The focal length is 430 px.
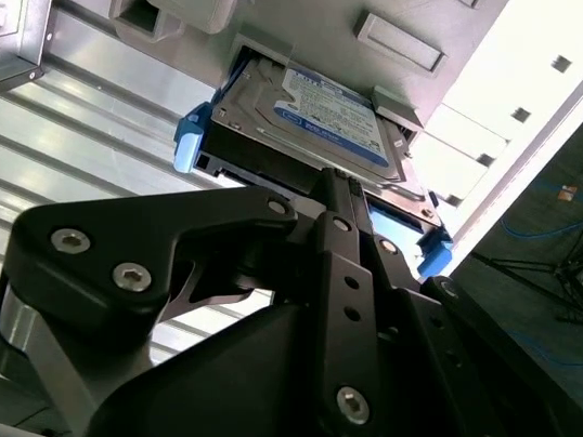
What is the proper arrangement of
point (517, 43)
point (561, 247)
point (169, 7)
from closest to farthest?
1. point (169, 7)
2. point (517, 43)
3. point (561, 247)

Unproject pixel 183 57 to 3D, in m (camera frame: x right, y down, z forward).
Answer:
(-0.073, -0.109, 0.292)

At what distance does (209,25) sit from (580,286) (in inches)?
52.61

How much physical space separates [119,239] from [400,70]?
24.9 cm

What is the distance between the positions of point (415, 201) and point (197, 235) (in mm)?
115

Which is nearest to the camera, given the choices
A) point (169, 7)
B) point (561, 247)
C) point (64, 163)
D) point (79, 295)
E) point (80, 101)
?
point (79, 295)

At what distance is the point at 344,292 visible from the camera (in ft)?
0.29

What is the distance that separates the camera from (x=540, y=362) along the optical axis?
156.1 cm

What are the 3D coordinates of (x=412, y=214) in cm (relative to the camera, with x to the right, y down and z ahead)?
(4.9, -0.2, 17.1)

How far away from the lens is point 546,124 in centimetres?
30.4

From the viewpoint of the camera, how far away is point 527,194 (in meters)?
1.23

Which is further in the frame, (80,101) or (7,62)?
(80,101)

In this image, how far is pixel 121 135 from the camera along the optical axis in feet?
1.08

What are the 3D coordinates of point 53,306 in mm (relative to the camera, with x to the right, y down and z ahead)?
(-40, 15, 72)

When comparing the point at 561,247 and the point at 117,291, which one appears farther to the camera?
the point at 561,247

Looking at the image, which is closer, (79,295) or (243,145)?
(79,295)

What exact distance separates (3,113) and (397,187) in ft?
1.00

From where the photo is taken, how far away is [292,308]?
0.290ft

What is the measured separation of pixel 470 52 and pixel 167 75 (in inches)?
8.09

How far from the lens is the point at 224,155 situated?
0.539ft

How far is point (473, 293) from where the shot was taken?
1.42 meters

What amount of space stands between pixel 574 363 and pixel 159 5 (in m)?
1.90

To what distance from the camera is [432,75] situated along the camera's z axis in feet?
0.90
